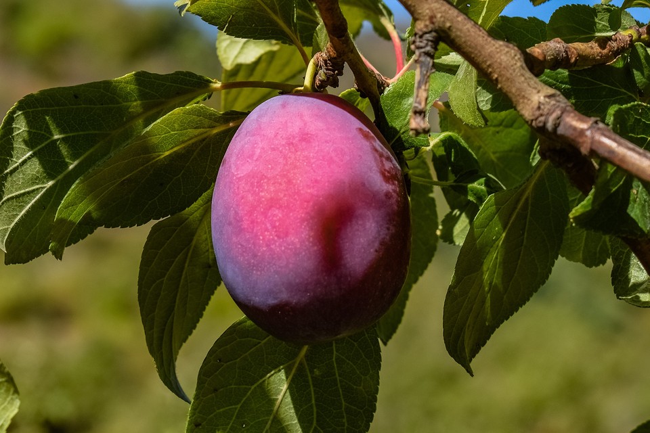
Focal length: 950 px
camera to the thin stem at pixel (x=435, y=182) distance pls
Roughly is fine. About 242 millimeters.
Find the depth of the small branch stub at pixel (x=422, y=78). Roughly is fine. About 178 millimeters.
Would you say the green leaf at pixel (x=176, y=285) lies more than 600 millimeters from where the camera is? Nope.
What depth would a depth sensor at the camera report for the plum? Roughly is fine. About 201 millimeters.
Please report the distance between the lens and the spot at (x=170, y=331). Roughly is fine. About 254 millimeters.
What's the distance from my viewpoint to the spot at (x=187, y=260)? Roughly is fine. About 252 millimeters.
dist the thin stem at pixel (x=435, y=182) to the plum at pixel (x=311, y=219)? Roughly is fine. About 52 millimeters.
